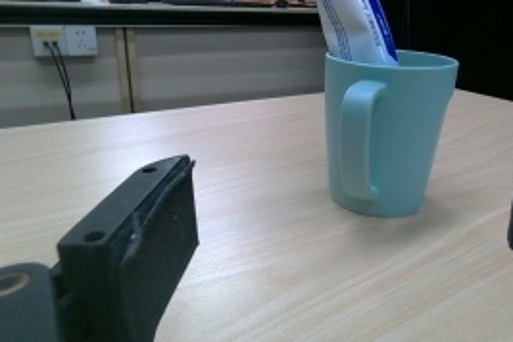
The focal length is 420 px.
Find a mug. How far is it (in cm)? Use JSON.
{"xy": [387, 98], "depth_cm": 24.0}
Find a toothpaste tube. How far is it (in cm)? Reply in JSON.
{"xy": [352, 14], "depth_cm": 25.3}
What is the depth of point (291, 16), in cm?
134.1
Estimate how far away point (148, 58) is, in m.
1.395
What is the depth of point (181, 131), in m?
0.434
